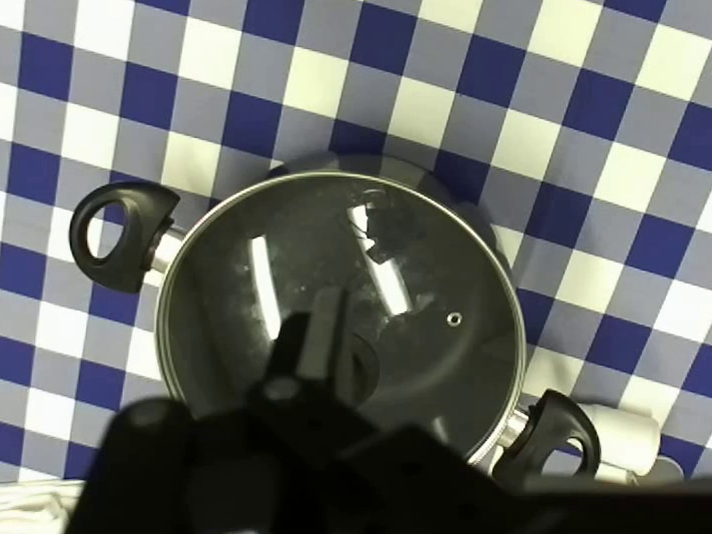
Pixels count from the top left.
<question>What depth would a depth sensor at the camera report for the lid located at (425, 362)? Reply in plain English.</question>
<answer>It's about 576 mm away.</answer>
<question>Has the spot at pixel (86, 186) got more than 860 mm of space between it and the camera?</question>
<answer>No.</answer>
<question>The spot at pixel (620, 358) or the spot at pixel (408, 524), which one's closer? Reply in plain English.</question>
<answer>The spot at pixel (408, 524) is closer.</answer>
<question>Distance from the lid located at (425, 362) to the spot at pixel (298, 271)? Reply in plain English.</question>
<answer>I get 123 mm.</answer>
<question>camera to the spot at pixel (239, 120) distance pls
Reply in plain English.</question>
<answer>About 556 mm.</answer>
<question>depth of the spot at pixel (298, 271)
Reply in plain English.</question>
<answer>Roughly 576 mm from the viewpoint.</answer>
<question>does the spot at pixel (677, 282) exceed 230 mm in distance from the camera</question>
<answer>Yes.</answer>
